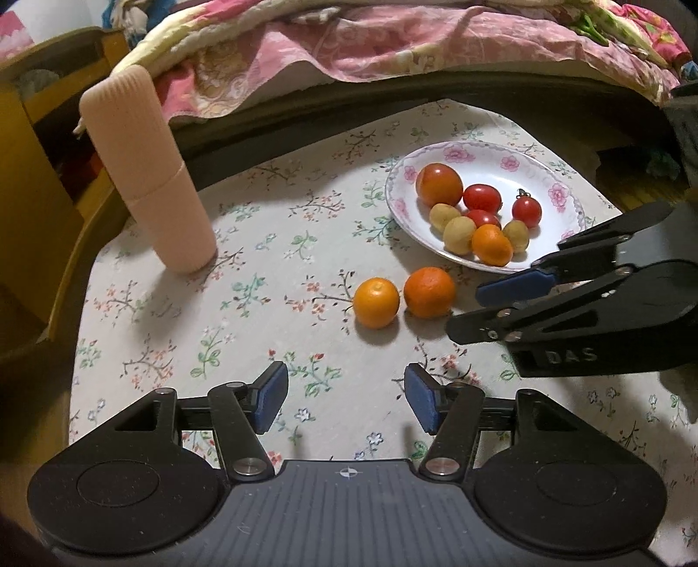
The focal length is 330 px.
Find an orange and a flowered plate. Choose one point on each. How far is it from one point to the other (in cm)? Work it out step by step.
Orange: at (430, 288), depth ≈ 20.7 cm
Flowered plate: at (502, 168), depth ≈ 29.7 cm
Offset in the image plane ≈ 16.9 cm
Depth offset = 29.7 - 20.7 = 9.0 cm
Distance = √(offset in the image plane² + depth offset²) = √(16.9² + 9.0²) = 19.1 cm
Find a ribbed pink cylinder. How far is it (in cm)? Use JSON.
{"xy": [129, 132], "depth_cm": 16.5}
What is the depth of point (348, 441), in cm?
18.2
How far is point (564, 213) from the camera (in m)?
0.246
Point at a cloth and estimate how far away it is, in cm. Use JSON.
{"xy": [304, 225], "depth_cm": 30.1}
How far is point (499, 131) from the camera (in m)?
0.371
